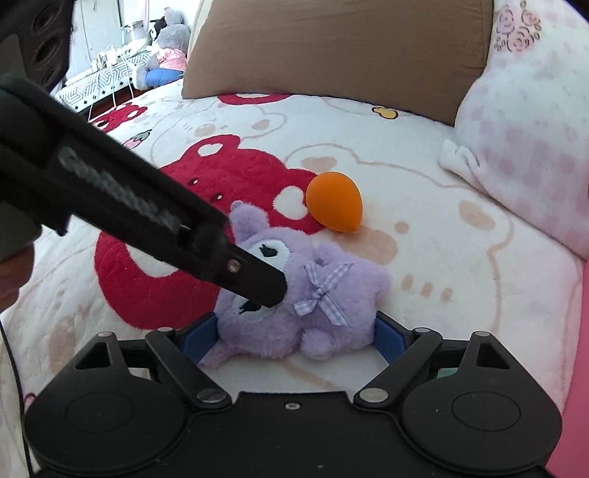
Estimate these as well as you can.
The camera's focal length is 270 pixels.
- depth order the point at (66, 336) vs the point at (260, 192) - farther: point at (260, 192)
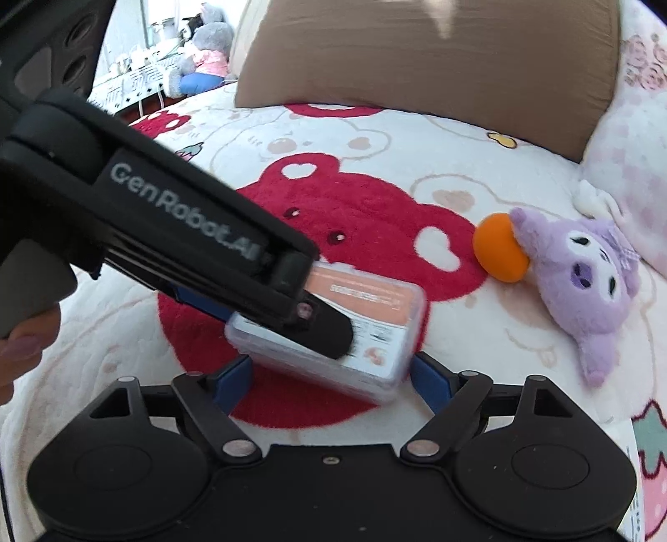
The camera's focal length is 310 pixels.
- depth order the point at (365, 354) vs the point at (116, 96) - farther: point at (116, 96)
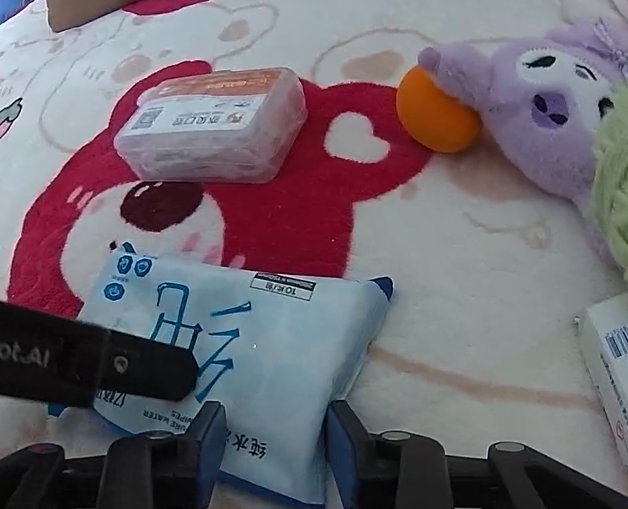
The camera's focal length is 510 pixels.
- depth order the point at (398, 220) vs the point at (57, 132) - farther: point at (57, 132)
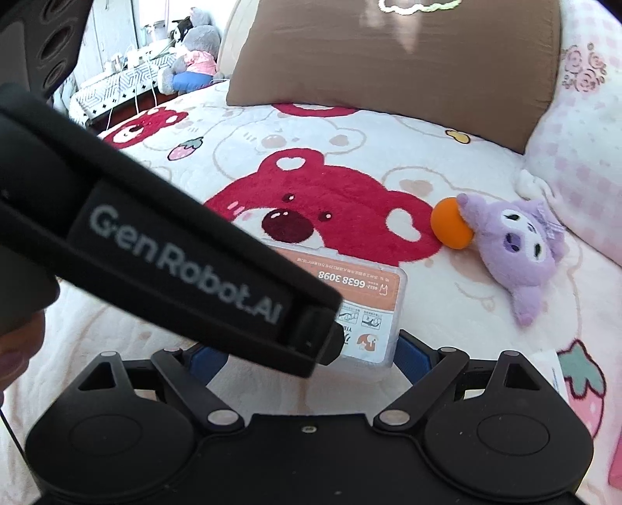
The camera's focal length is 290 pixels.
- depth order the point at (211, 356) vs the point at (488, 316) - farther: point at (488, 316)
